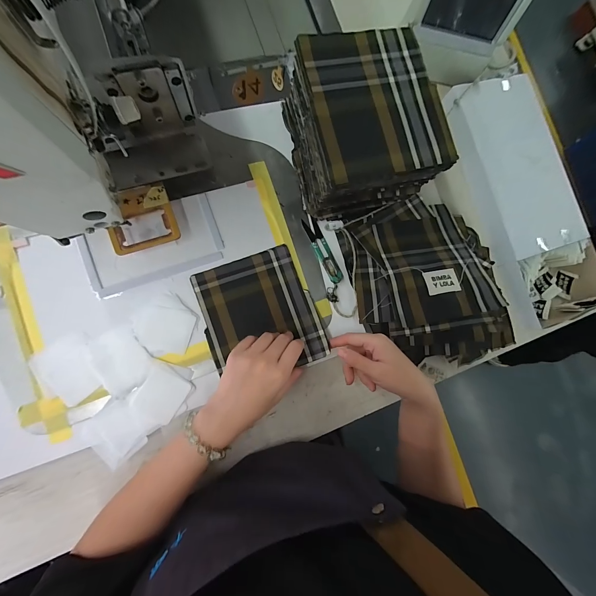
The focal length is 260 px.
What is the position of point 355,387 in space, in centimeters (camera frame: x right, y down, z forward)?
(8.7, 13.6, 39.8)

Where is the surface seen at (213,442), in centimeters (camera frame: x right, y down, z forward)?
(-9.1, 15.4, 28.1)

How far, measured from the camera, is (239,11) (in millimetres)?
412

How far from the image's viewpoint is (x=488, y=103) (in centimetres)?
43.5

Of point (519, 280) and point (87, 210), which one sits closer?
point (87, 210)

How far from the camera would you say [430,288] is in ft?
1.196

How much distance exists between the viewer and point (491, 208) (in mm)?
427

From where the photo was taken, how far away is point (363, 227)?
0.402 m

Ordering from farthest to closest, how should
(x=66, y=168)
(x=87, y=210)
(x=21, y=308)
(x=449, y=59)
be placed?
(x=449, y=59) > (x=21, y=308) > (x=87, y=210) > (x=66, y=168)

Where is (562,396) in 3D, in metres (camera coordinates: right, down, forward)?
(1.496, 0.556, 1.487)

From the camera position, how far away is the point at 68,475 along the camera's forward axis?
33.5 centimetres

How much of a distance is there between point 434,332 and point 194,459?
0.346 metres

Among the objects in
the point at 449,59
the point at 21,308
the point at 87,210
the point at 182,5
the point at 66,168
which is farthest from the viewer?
the point at 449,59

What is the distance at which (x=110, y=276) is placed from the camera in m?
0.343

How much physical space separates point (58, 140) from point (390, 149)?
284 mm

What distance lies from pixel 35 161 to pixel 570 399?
2.264 meters

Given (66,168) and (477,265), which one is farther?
(477,265)

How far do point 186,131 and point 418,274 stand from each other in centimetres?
36.6

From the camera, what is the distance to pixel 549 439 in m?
1.402

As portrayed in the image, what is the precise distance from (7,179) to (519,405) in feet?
6.809

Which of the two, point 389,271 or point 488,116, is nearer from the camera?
point 389,271

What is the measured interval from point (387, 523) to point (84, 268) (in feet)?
1.438

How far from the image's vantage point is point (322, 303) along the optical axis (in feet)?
1.256
